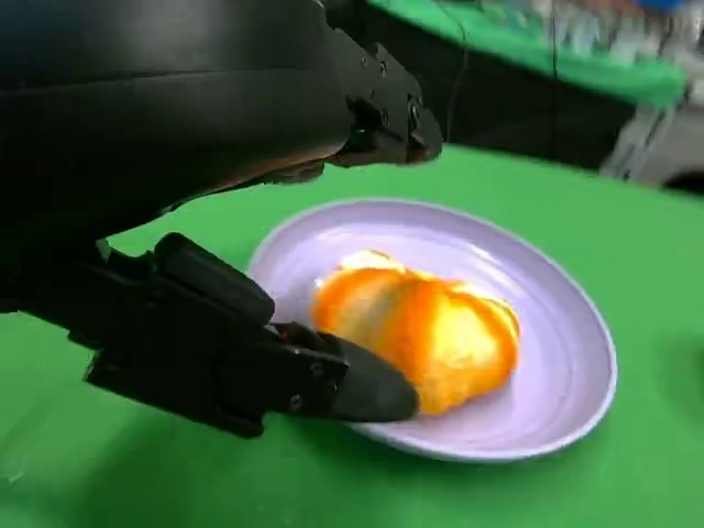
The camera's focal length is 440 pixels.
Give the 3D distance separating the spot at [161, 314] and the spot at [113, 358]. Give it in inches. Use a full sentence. The Euclidean distance from the spot at [161, 314] to the spot at [113, 358] measures 0.5 inches.
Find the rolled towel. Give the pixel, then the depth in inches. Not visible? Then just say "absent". absent
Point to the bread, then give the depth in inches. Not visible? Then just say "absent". [424, 330], 7.2 inches
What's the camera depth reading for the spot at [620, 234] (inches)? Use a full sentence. The range from the camera to the spot at [620, 234] is 15.8 inches.
